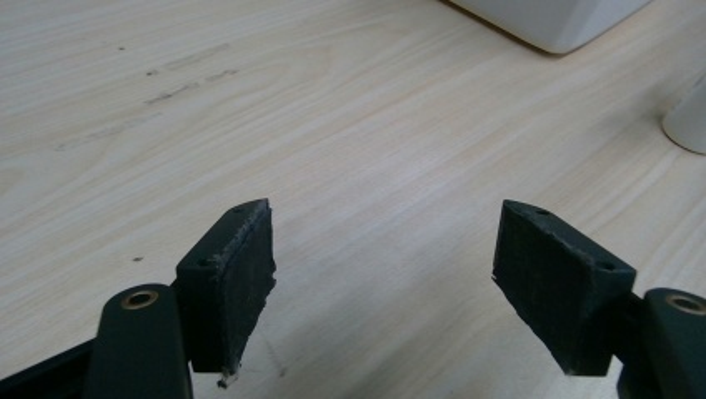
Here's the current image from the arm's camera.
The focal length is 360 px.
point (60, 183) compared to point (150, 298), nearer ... point (150, 298)
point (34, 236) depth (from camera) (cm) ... 14.2
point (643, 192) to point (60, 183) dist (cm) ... 26.0
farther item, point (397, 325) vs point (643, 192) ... point (643, 192)
